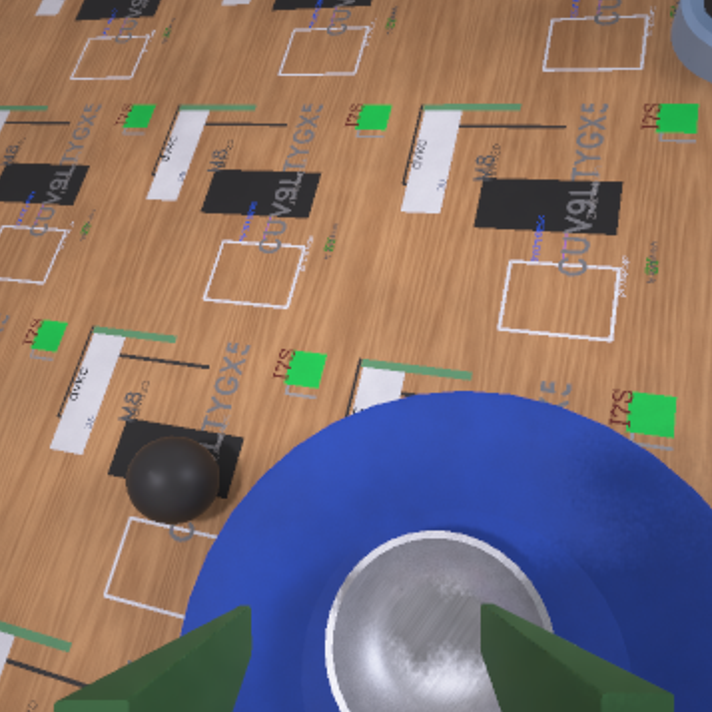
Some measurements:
Query: What's the distance to the bowl at <425, 651> from the camera position? (Unit: cm) No need to be exact. Just the number.
Result: 21
Query: What's the depth to the ball at <172, 479>? (Unit: cm) No need to be exact. Just the number.
Result: 23
Query: Between the plate at <597, 583> and point <162, 270>, which is nearer the lens?
Result: plate at <597, 583>
